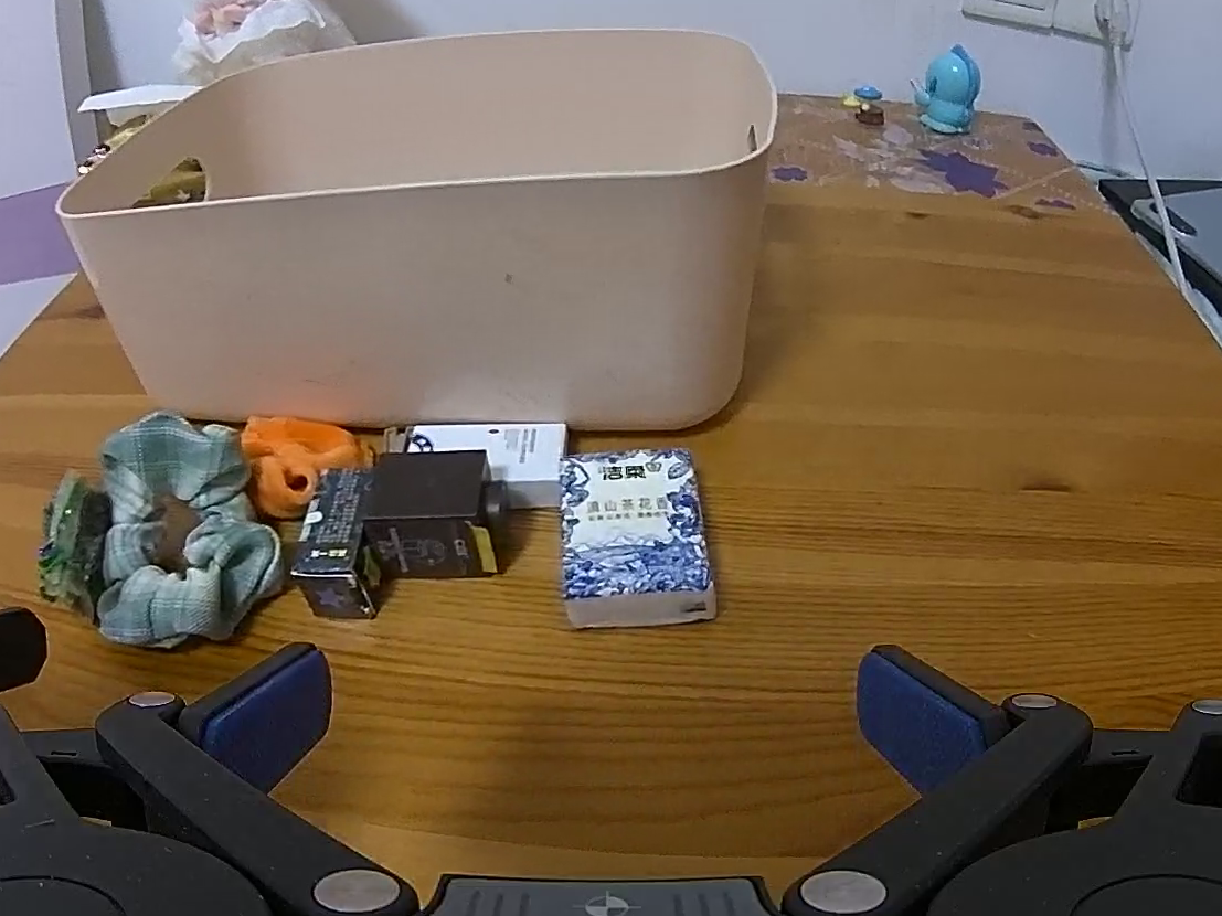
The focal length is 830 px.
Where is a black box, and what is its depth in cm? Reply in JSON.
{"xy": [435, 511], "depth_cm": 26.4}
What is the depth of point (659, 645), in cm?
26.0
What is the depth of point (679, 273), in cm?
26.7
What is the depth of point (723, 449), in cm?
32.4
